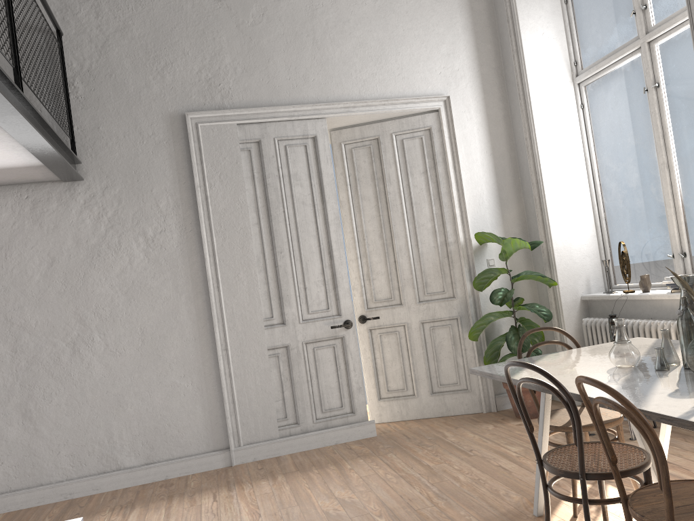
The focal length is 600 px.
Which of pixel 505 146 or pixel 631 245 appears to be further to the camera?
pixel 505 146

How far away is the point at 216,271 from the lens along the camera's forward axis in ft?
16.4

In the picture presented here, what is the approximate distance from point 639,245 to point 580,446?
317 cm

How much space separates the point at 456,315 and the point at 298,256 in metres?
1.56

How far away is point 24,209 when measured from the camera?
469 cm

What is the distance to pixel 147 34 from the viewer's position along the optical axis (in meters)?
4.99

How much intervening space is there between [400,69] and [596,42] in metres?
1.70

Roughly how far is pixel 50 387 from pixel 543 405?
3.69 metres

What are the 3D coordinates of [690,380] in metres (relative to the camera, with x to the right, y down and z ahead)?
(1.32, 0.44, 2.32)

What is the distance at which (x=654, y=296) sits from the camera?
4.49 metres

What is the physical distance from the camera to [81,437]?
4.68 meters

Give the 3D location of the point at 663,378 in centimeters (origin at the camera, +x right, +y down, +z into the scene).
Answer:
(128, 45, 243)

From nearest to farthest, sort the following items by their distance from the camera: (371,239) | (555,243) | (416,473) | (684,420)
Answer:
1. (684,420)
2. (416,473)
3. (555,243)
4. (371,239)

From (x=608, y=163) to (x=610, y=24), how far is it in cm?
115

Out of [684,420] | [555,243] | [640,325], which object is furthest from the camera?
[555,243]

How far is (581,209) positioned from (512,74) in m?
1.41

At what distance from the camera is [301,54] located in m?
5.28

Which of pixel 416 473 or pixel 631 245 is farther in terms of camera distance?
pixel 631 245

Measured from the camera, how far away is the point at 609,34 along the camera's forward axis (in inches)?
198

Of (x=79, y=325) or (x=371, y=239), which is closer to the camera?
(x=79, y=325)

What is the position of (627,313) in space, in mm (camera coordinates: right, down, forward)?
(2290, 392, 4912)

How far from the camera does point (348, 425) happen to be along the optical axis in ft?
17.0

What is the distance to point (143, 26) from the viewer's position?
4985mm
